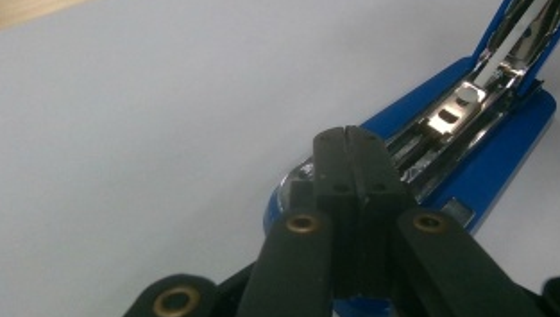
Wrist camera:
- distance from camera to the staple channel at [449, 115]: 13.1 centimeters
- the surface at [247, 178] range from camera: 15.0 centimeters
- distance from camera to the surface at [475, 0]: 22.9 centimeters
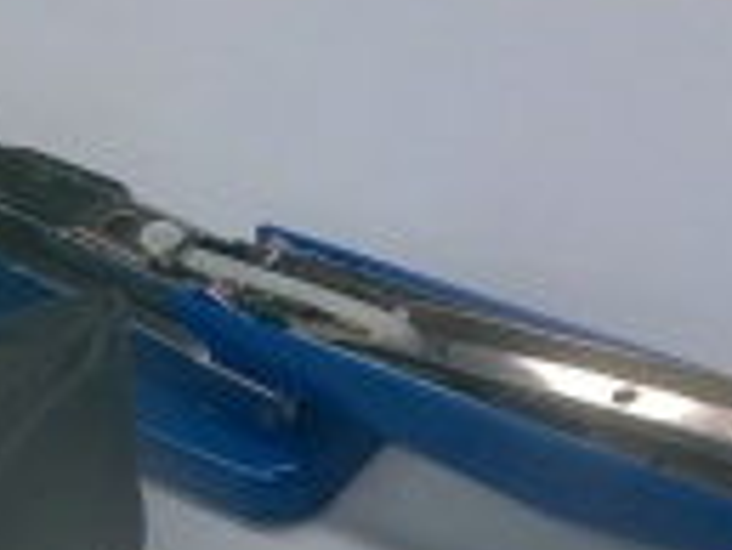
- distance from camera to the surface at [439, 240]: 27.2 centimeters
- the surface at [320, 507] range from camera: 21.1 centimeters
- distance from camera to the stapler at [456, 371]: 18.6 centimeters
